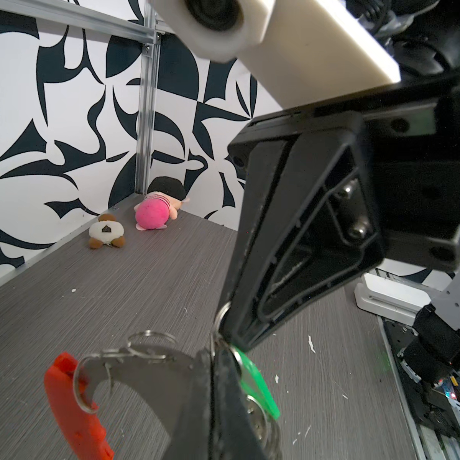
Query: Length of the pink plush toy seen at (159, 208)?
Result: roughly 175 mm
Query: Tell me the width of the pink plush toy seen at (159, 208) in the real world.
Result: roughly 98 mm
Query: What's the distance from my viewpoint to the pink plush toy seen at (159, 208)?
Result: roughly 673 mm
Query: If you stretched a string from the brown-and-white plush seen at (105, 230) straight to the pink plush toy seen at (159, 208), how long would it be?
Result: roughly 142 mm
